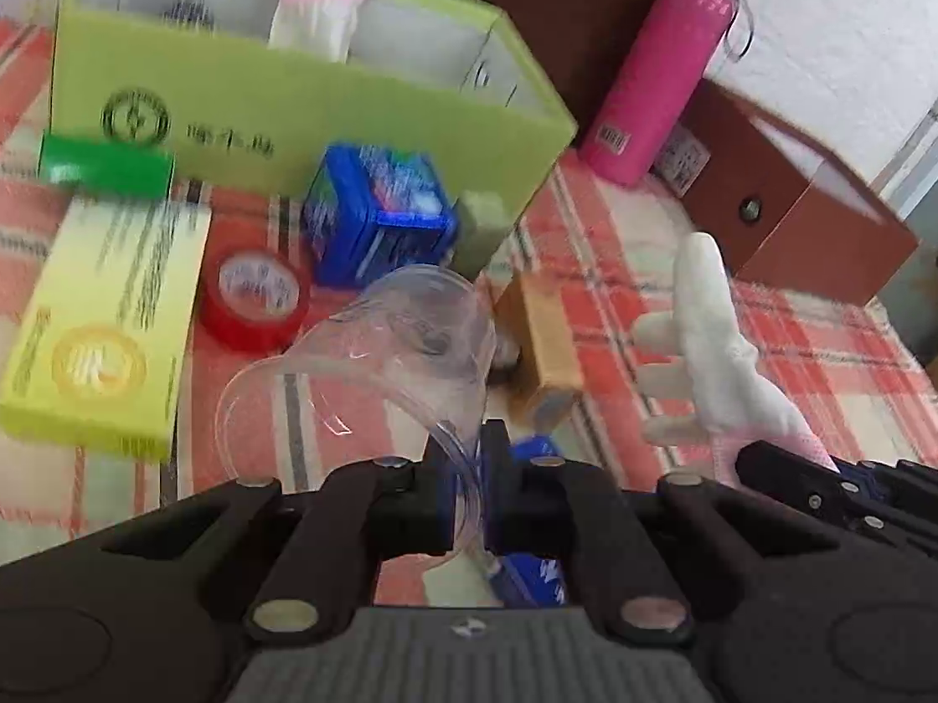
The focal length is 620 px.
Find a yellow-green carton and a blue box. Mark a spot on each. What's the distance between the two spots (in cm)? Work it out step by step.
Yellow-green carton: at (109, 328), depth ≈ 20.3 cm
Blue box: at (377, 211), depth ≈ 27.2 cm
Offset in the image plane ≈ 10.5 cm
Depth offset = 27.2 − 20.3 = 6.9 cm
Distance = √(offset in the image plane² + depth offset²) = √(10.5² + 6.9²) = 12.6 cm
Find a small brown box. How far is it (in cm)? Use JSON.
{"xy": [544, 345], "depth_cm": 29.8}
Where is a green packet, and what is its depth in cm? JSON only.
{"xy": [105, 165], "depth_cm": 22.6}
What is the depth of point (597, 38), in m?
0.49
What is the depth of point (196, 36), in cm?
24.4
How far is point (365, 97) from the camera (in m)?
0.29
